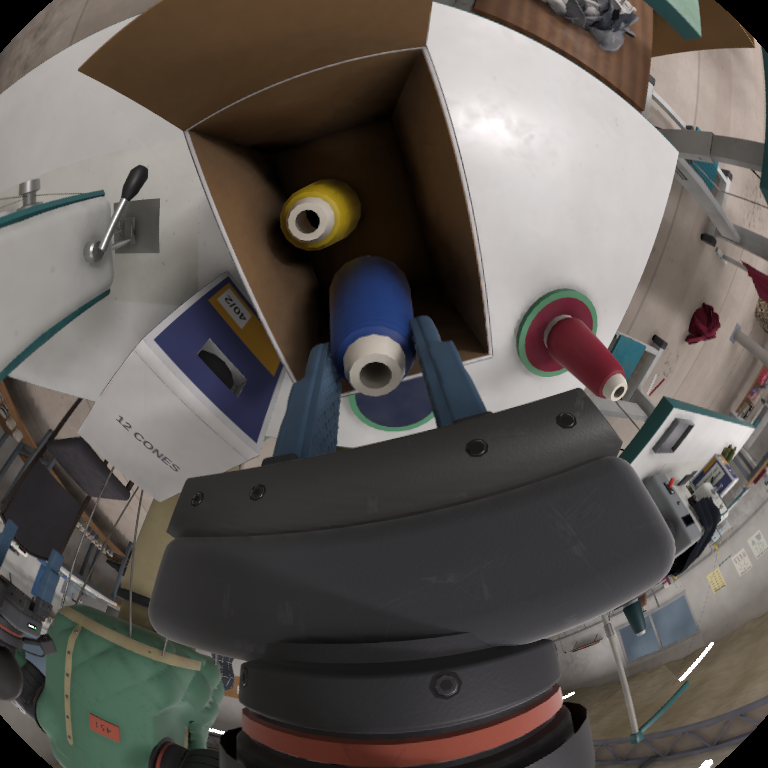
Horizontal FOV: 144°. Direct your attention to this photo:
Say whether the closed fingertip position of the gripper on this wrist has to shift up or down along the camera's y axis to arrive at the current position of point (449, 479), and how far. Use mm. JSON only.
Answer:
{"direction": "down", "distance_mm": 37}

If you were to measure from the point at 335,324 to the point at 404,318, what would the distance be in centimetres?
3.3

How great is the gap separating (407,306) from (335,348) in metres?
0.048

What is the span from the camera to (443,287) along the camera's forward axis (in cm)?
25.4

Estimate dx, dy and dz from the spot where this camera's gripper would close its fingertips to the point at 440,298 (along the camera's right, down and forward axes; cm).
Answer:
(5.3, -5.4, 9.7)

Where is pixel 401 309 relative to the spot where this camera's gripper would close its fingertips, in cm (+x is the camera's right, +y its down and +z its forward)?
(1.3, -1.8, -0.6)

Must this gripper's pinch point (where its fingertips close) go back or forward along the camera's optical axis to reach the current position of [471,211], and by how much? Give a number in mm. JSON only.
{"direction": "back", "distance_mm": 30}

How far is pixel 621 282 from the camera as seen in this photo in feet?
0.960

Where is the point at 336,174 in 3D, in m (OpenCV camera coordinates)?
(-0.042, -0.184, 0.222)

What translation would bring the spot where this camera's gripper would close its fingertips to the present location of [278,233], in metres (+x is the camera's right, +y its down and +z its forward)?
(-0.071, -0.090, 0.041)

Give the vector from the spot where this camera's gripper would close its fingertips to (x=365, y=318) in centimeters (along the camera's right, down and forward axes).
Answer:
(-0.3, -1.0, -2.2)

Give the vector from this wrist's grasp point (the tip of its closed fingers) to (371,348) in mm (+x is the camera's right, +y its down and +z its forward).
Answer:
(0, 4, -29)

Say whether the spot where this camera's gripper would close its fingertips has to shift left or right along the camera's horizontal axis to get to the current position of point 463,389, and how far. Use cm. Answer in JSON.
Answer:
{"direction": "right", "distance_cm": 3.0}

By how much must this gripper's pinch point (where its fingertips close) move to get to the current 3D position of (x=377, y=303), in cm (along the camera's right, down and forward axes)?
(0.2, -1.9, -1.2)

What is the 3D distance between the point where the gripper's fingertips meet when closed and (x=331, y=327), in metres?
0.024

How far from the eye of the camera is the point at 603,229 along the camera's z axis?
25.4cm

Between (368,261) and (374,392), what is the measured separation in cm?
9.7

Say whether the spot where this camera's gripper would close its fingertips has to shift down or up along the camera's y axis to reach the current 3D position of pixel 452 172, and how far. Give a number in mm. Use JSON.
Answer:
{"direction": "up", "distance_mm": 82}

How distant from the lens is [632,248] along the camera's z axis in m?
0.265

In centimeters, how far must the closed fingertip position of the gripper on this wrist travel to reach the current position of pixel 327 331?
11.7
